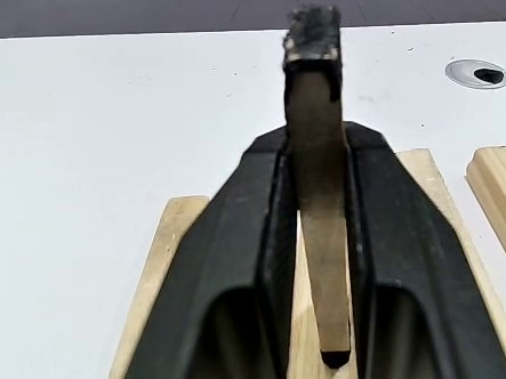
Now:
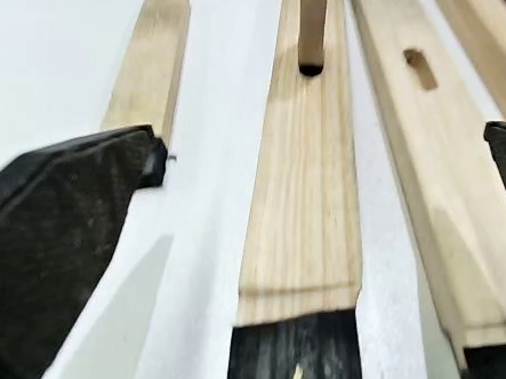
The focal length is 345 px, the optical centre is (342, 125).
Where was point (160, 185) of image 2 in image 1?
out of view
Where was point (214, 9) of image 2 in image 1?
hidden
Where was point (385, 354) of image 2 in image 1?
out of view
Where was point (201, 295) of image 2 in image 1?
out of view
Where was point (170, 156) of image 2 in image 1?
out of view
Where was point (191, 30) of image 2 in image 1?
hidden
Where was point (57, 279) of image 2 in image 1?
on the gripper
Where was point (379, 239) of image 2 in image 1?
out of view
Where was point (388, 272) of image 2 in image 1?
out of view
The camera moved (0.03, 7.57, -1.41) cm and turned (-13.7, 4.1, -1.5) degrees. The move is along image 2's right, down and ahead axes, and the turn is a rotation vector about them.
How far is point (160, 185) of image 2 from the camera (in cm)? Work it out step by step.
Same point in image 1: out of view, so can't triangulate
Estimated depth ≈ 14.1 cm
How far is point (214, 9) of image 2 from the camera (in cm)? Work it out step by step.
Same point in image 1: hidden, so can't triangulate
Estimated depth ≈ 23.0 cm
